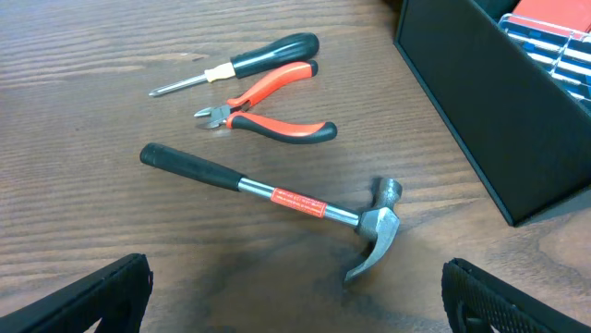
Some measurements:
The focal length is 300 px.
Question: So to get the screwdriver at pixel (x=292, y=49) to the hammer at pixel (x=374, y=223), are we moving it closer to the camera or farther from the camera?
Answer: closer

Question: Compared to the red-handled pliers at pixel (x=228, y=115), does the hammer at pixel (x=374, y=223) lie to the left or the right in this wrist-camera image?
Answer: right

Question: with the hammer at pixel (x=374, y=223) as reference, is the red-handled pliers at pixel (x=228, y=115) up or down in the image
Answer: up

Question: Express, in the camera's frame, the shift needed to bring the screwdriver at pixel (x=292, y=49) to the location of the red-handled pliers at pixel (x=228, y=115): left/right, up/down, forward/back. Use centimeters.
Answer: 4.8 left, then 5.9 down, then 2.2 back

